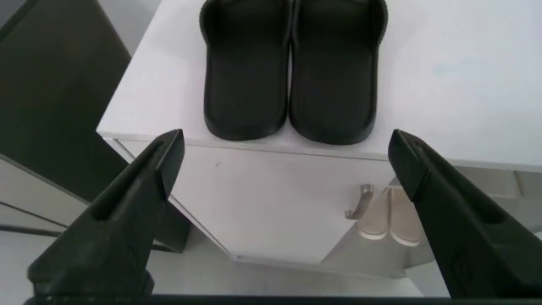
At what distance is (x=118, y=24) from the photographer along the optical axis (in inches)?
20.87

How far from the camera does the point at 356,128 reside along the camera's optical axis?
0.244 m

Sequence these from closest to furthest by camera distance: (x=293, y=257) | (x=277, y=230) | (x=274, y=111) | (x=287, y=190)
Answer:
1. (x=274, y=111)
2. (x=287, y=190)
3. (x=277, y=230)
4. (x=293, y=257)

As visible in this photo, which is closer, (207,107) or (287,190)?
(207,107)

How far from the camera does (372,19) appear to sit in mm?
281

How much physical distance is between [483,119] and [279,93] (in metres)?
0.199

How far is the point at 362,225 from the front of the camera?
0.703m

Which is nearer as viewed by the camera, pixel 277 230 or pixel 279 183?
pixel 279 183

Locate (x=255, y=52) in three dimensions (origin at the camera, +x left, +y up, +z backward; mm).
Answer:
(15, 100, -281)

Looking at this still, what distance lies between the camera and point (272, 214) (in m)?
0.464

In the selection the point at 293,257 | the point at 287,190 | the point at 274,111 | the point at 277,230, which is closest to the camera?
the point at 274,111

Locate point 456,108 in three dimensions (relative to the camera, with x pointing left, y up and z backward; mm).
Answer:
(-186, 43, -274)

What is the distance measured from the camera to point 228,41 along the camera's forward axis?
288 millimetres

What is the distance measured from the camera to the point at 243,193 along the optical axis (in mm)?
389

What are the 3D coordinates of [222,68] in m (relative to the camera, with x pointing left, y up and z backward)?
(0.048, 0.084, -0.277)

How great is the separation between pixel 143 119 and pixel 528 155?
0.380m

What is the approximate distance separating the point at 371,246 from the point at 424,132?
28.43 inches

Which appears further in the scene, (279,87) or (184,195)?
(184,195)

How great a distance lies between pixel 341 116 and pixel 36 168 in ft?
1.549

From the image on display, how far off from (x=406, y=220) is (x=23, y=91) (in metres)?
0.795

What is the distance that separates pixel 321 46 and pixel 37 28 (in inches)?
16.97

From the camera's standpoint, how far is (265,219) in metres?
0.489

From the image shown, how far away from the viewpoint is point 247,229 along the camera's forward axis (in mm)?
574
